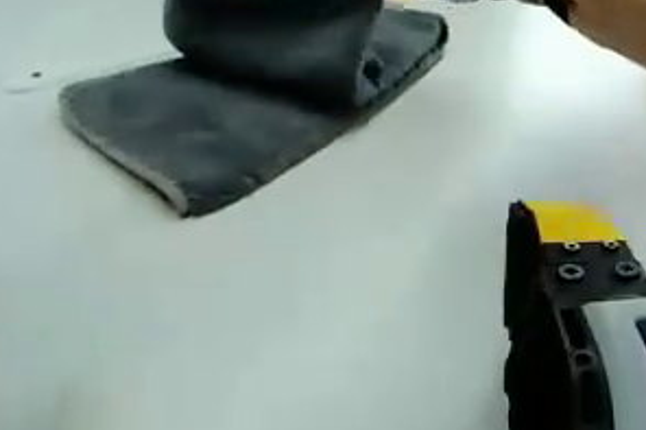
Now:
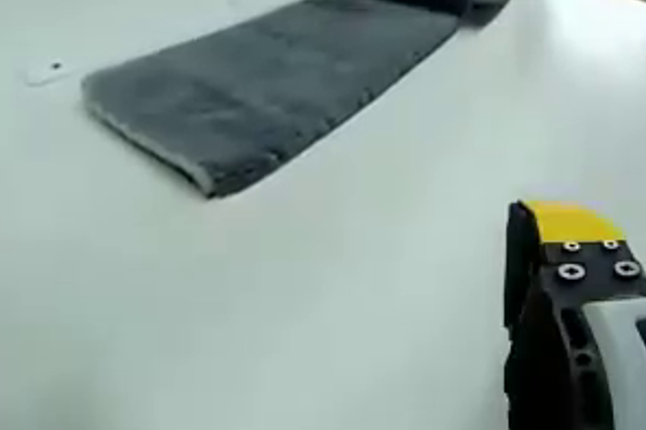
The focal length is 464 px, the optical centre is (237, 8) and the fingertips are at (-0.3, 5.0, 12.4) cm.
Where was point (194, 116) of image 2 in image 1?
[172, 135]
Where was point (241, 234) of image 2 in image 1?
[219, 253]
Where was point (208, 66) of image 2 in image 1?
[188, 86]
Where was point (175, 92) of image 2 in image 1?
[154, 110]
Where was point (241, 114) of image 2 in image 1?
[218, 136]
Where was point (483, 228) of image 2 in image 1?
[468, 245]
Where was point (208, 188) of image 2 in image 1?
[183, 208]
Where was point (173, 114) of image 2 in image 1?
[151, 132]
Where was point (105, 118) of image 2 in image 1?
[81, 132]
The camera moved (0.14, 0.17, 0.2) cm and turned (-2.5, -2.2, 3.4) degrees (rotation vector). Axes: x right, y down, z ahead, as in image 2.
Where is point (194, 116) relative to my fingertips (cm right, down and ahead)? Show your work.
Same point in image 1: (172, 135)
Lens distortion: small
Without the rotation = (172, 135) rotated by (2.5, 2.2, -3.4) degrees = (198, 116)
Parallax in x = 198 − 194 = 4 px, too small to triangulate
Depth ≈ 29.1 cm
Right of the camera = (x − centre x) × depth ÷ focal length = (194 − 237) × 29.1 ÷ 464 = -2.7 cm
Down from the camera = (y − centre y) × depth ÷ focal length = (116 − 8) × 29.1 ÷ 464 = 6.8 cm
From the fingertips = (right, down, depth) − fingertips = (-2.7, 6.8, 29.1) − (-0.3, 5.0, 12.4) = (-2.4, 1.8, 16.7) cm
Between the fingers? no
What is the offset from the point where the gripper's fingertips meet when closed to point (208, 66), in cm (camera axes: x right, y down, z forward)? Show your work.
Same point in image 1: (188, 86)
Lens distortion: small
Without the rotation = (188, 86) rotated by (2.5, 2.2, -3.4) degrees = (210, 67)
Parallax in x = 210 − 208 = 2 px, too small to triangulate
Depth ≈ 36.7 cm
Right of the camera = (x − centre x) × depth ÷ focal length = (208 − 237) × 36.7 ÷ 464 = -2.3 cm
Down from the camera = (y − centre y) × depth ÷ focal length = (66 − 8) × 36.7 ÷ 464 = 4.6 cm
From the fingertips = (right, down, depth) − fingertips = (-2.3, 4.6, 36.7) − (-0.3, 5.0, 12.4) = (-2.0, -0.4, 24.3) cm
Between the fingers? no
